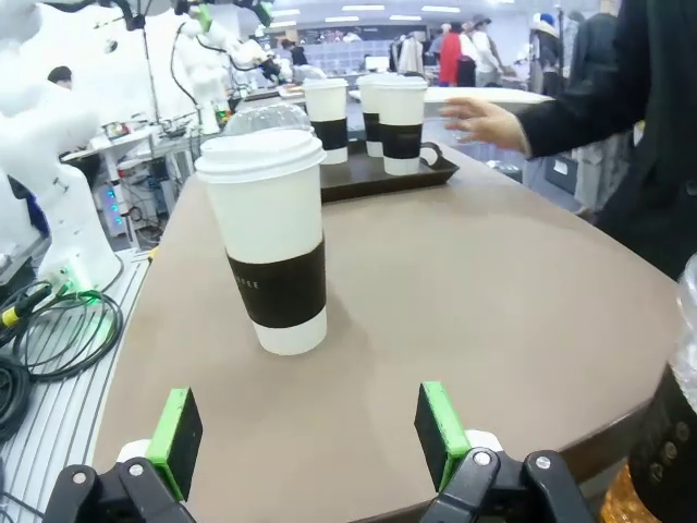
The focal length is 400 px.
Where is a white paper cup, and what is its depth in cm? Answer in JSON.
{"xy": [270, 254], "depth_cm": 26.0}
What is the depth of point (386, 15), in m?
5.33
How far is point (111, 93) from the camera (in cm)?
192.9
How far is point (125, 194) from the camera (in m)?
2.50
